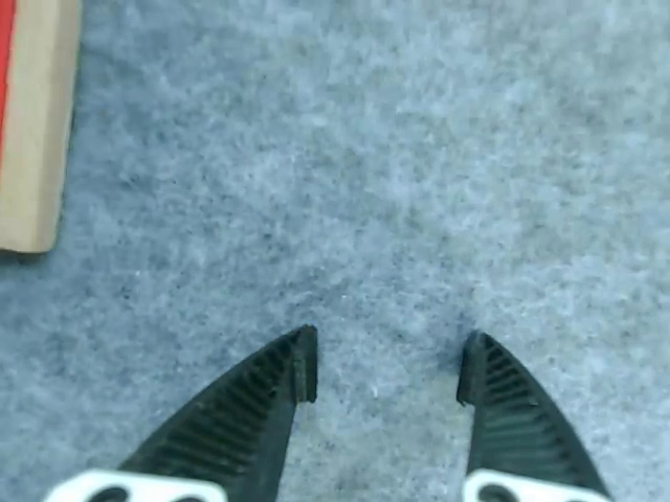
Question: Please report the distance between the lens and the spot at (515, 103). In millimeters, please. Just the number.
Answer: 112

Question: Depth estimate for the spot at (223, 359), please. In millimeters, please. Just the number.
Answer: 119

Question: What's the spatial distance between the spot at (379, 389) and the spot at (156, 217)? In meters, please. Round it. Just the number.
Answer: 0.07

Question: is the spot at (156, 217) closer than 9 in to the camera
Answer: Yes

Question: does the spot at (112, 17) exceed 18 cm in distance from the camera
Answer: No

